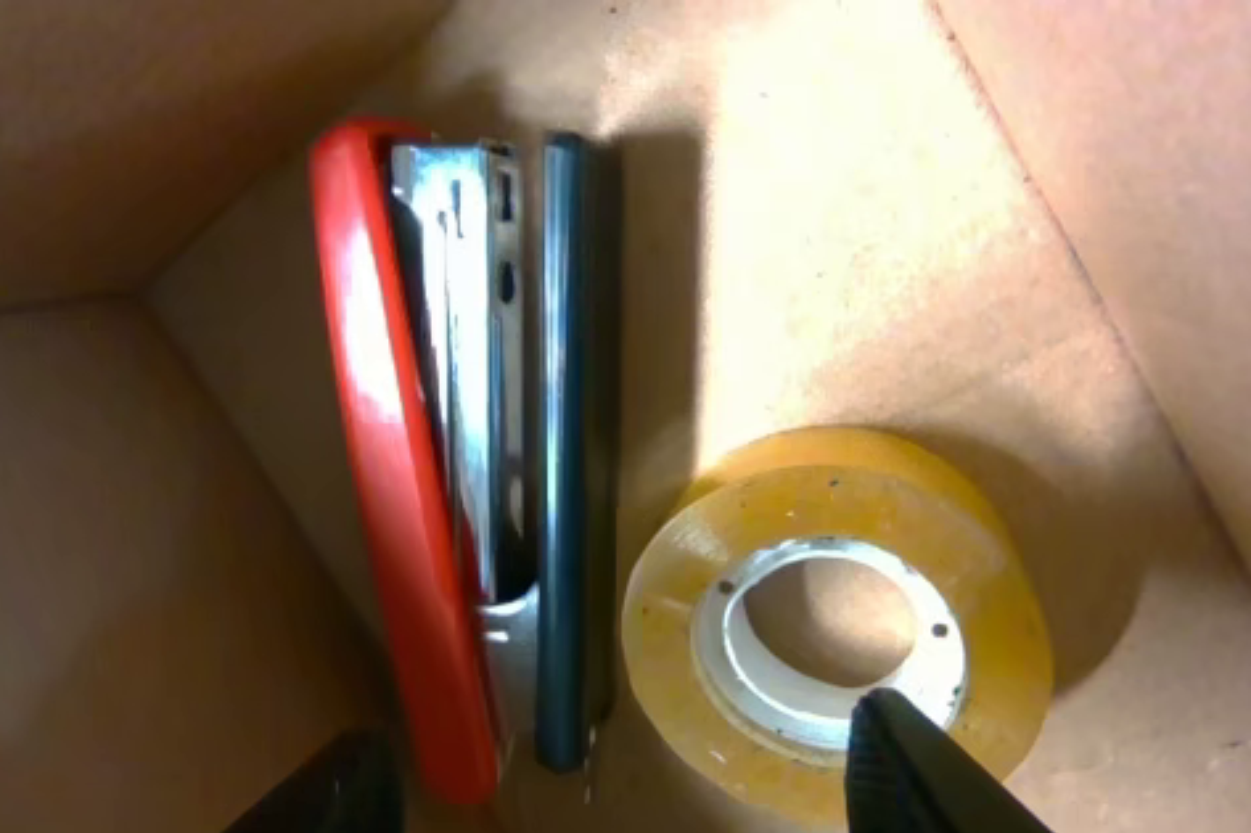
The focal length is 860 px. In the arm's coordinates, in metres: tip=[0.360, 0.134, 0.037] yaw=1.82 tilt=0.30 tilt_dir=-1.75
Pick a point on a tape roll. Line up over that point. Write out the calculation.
Tape roll: pixel (839, 490)
Spot straight below the gripper: (651, 651)
Gap right in the picture: about 0.023 m
Gap up in the picture: about 0.026 m
Picture right, in the arm's axes = (cos(yaw), sin(yaw)) = (cos(1.82), sin(1.82)) = (-0.247, 0.969)
Picture up, in the arm's axes = (-sin(yaw), cos(yaw)) = (-0.969, -0.247)
Move = gap right * picture right + gap up * picture up = 0.023 * (-0.247, 0.969) + 0.026 * (-0.969, -0.247) = (-0.031, 0.016) m
Target = tip + move = (0.360, 0.134) + (-0.031, 0.016) = (0.329, 0.150) m
Length of the move = sqrt((-0.031)^2 + 0.016^2) = 0.035 m
Lined up already (within 0.02 m)? 0.035 >= 0.02, so no
